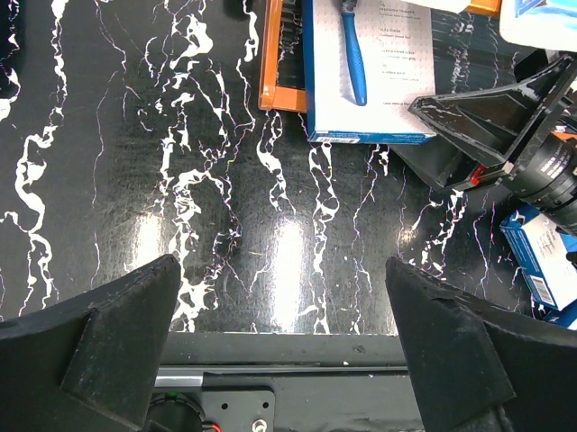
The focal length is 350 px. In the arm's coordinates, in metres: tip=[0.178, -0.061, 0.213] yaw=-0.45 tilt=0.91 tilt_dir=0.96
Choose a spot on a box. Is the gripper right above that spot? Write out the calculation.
Box: at (393, 27)
Where the gripper would land: (245, 243)
Error right in the image ≈ 0.128 m
Error up in the image ≈ 0.203 m
Image right, in the arm's axes = (cos(yaw), sin(yaw)) = (cos(-0.45), sin(-0.45)) = (0.900, -0.435)
Image up, in the arm's axes = (-sin(yaw), cos(yaw)) = (0.435, 0.900)
Move = error right · image right + error up · image up = 0.128 · (0.900, -0.435) + 0.203 · (0.435, 0.900) = (0.204, 0.127) m
Target = tip + move = (0.178, -0.061) + (0.204, 0.127) = (0.382, 0.066) m
Distance to move = √(0.204² + 0.127²) = 0.240 m
Lined up (within 0.02 m)? 0.240 ≥ 0.02, so no
